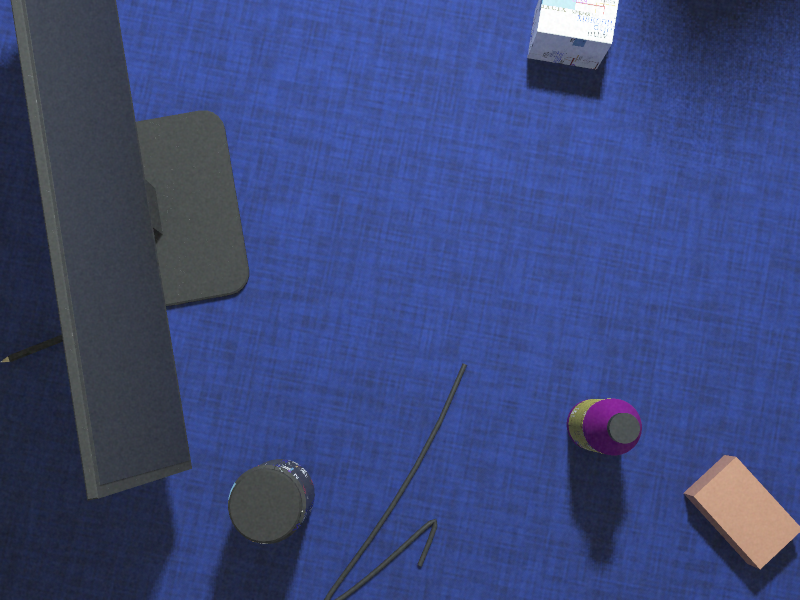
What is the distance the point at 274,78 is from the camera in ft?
4.273

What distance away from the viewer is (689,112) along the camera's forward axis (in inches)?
51.21

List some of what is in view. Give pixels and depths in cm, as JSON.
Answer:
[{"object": "block", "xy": [743, 511], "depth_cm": 121.4}, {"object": "bottle", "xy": [604, 426], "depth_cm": 110.9}]

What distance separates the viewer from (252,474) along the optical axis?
111.2 cm

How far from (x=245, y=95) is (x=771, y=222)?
63.4 centimetres

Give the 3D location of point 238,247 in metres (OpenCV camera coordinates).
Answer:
(-0.186, -0.061, 1.273)

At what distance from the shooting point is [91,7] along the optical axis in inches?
41.71

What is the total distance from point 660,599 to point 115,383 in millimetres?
690

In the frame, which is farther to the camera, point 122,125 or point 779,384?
point 779,384

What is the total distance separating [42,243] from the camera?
128.3 centimetres

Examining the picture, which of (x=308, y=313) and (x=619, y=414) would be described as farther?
(x=308, y=313)

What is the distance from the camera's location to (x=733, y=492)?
1.216m

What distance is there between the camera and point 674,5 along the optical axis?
4.307ft

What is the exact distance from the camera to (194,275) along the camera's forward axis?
1.270 metres

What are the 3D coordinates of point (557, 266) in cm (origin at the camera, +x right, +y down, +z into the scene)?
(18.3, -3.9, 128.3)

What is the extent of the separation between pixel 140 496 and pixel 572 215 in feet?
1.946

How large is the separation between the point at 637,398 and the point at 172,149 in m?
0.611

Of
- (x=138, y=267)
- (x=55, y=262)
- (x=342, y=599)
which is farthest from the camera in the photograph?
(x=342, y=599)
